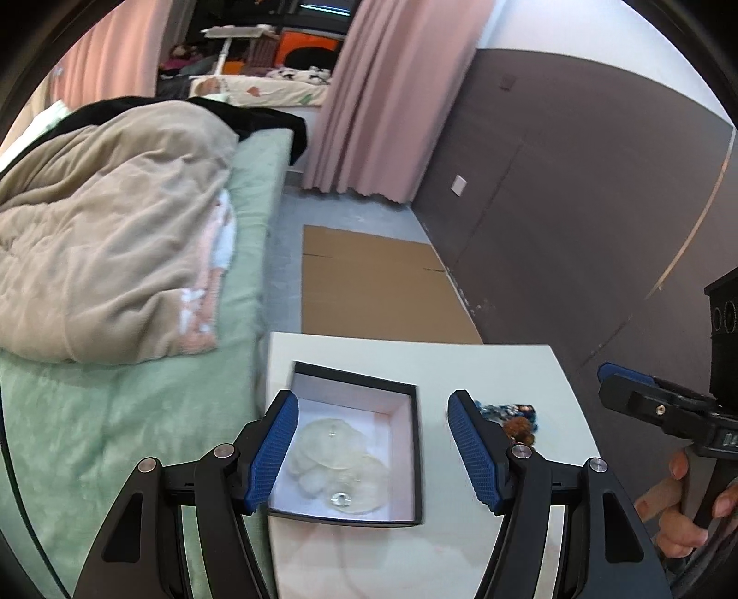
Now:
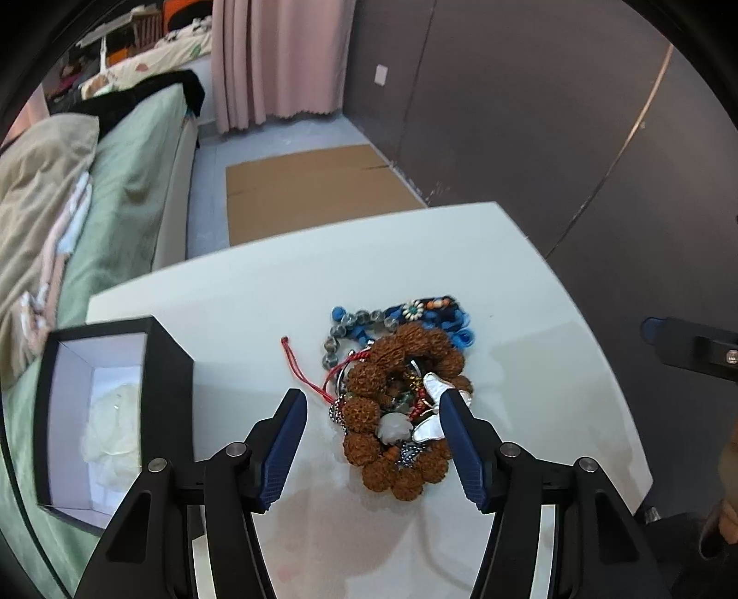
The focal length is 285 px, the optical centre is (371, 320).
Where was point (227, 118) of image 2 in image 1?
[313, 176]
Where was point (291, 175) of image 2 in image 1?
[362, 255]
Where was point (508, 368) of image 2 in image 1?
[549, 449]
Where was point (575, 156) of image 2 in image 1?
[604, 305]
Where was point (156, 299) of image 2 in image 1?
[352, 361]
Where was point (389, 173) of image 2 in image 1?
[444, 279]
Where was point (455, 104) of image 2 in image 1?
[520, 237]
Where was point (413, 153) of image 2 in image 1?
[471, 267]
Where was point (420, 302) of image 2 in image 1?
[516, 406]
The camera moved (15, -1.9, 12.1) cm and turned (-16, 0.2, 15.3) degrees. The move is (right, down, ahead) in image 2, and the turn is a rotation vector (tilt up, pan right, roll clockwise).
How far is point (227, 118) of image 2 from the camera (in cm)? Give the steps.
Match in image 1: (313, 176)
Lens distortion: too large to triangulate
Estimated depth ~ 101.0 cm
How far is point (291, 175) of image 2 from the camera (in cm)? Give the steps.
Match in image 1: (362, 255)
Lens distortion: too large to triangulate
Estimated depth ~ 97.5 cm
